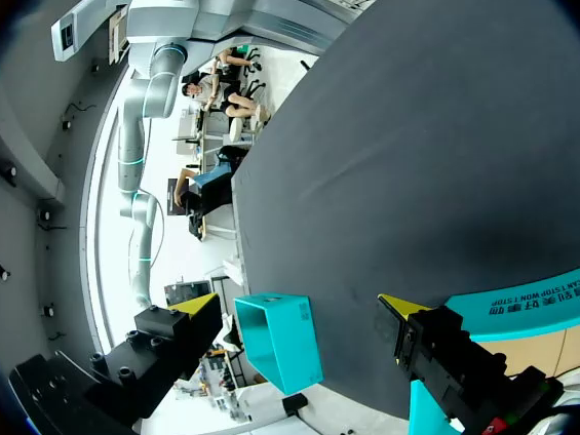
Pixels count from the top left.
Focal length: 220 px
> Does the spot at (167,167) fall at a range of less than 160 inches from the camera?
Yes
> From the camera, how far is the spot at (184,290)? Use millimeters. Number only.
2467
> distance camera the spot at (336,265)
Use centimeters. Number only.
50.4
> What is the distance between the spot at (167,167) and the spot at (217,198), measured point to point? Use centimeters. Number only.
157.9
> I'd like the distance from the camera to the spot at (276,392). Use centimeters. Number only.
228.9
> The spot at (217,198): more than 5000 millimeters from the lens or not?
No
